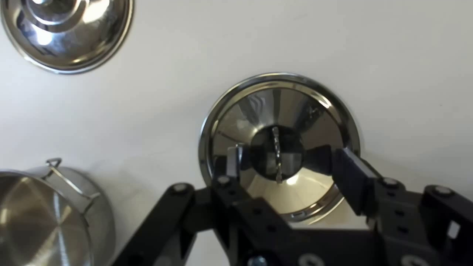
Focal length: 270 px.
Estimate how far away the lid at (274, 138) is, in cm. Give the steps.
Physical span ≈ 8.3 cm
Endpoints: (211, 110), (329, 163)
Span in the image = sqrt((329 - 211)^2 + (163 - 110)^2) = 129 px
Distance = focal length * physical span / span in the image = 270 * 8.3 / 129 = 17.4 cm
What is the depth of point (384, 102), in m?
0.166
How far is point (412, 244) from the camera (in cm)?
8.0
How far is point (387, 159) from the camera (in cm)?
16.9
